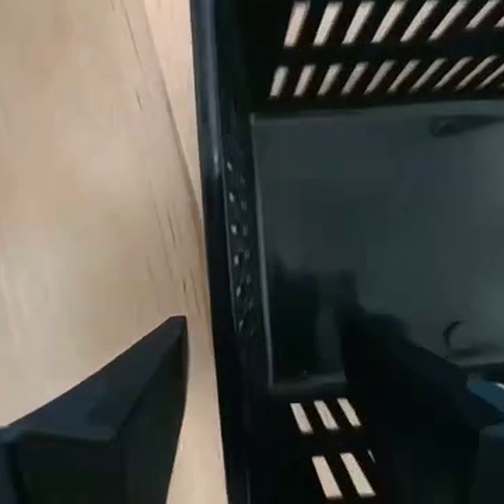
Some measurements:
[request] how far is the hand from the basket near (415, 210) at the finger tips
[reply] 0.063 meters
